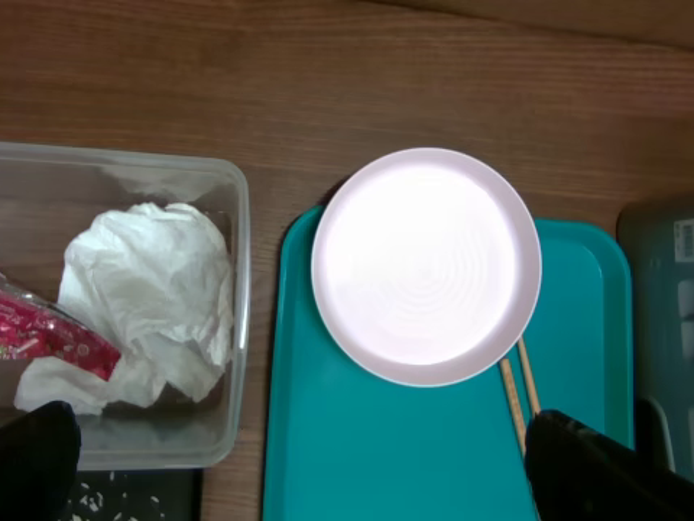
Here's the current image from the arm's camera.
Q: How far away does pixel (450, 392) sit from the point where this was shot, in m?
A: 0.398 meters
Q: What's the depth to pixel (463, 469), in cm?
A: 39.1 centimeters
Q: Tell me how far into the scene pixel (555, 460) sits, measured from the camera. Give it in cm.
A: 8.9 centimeters
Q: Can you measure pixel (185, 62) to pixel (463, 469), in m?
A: 0.410 meters
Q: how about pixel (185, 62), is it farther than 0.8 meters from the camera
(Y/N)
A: N
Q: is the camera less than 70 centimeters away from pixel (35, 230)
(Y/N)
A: Y
